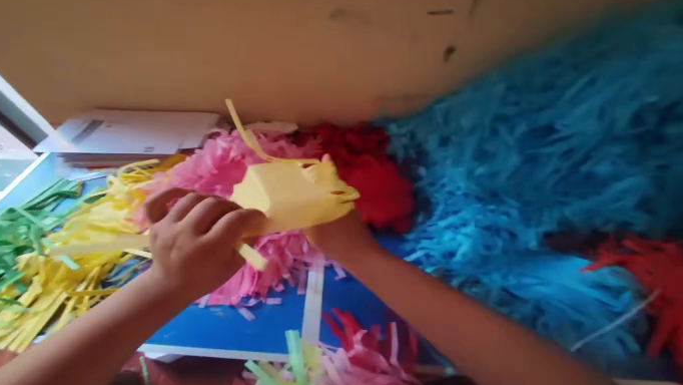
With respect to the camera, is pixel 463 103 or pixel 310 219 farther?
pixel 463 103

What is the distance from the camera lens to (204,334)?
38.5cm

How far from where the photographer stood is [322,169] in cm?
33.3

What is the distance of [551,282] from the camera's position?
45.6cm

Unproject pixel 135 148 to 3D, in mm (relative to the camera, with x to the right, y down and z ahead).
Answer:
(-406, -116, 587)

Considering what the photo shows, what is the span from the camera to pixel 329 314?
0.418m

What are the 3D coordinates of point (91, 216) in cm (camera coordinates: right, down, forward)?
(-40.9, 5.2, 47.3)

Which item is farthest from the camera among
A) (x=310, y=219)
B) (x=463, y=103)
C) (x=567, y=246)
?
(x=463, y=103)

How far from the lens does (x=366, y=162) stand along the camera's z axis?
57.9cm

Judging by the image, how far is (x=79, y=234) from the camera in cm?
45.5

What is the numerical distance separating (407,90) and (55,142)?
28.77 inches

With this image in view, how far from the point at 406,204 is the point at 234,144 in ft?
1.020

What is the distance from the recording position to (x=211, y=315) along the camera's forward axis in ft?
1.323

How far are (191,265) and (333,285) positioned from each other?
270mm

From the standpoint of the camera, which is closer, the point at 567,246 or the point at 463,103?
the point at 567,246

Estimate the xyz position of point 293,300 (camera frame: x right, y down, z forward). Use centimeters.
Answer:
(-6.8, 20.0, 42.8)

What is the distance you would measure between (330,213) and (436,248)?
10.71 inches

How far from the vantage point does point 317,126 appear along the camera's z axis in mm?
718

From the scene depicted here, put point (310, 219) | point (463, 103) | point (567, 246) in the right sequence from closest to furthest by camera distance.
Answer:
point (310, 219) < point (567, 246) < point (463, 103)

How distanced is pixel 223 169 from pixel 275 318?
12.89 inches

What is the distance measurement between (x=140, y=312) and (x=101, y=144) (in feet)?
1.817

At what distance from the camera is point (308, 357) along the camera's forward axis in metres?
0.366
